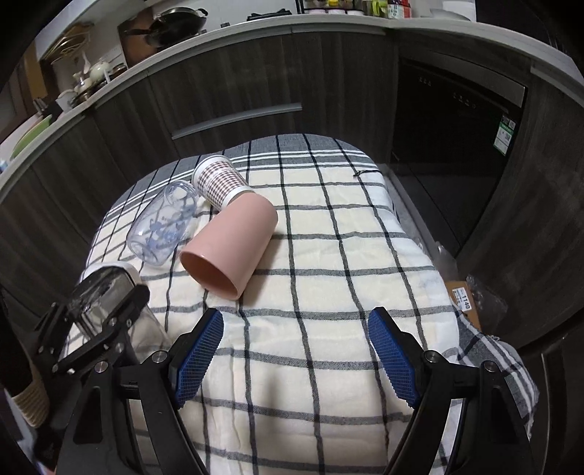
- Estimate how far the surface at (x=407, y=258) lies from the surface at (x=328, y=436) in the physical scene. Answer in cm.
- 20.2 centimetres
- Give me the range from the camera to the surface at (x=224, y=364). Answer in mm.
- 189 millimetres
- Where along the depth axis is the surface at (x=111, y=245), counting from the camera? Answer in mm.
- 320 millimetres
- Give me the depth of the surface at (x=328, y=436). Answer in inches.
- 5.5 inches
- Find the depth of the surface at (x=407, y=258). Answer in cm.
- 23.7 centimetres
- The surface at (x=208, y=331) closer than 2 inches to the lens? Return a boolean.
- false
